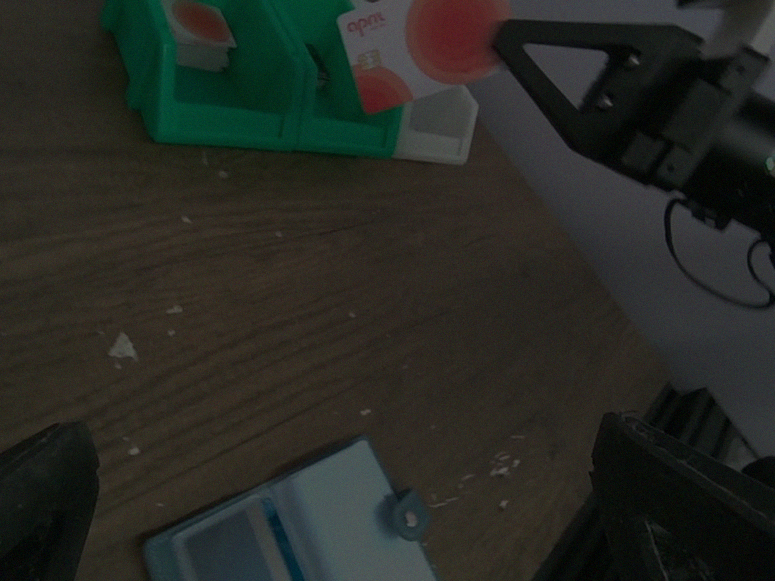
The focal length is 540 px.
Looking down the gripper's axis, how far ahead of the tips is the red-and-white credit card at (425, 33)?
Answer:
Roughly 22.8 cm.
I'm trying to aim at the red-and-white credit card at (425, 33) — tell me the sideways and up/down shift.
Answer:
4.3 cm to the right, then 6.0 cm up.
